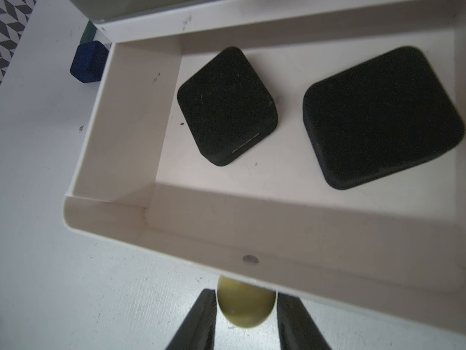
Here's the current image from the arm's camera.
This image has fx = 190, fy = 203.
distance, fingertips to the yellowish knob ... 0.014 m
